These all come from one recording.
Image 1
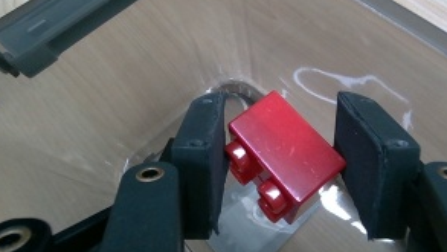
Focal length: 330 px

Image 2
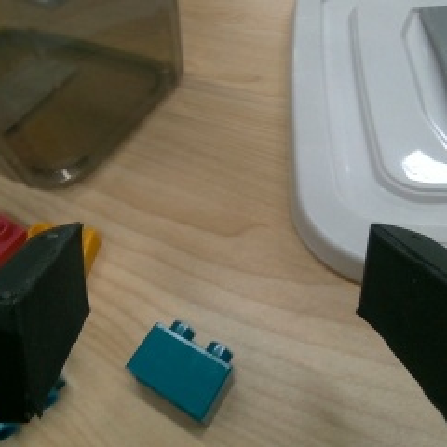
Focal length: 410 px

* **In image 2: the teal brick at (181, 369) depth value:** 13.3 cm
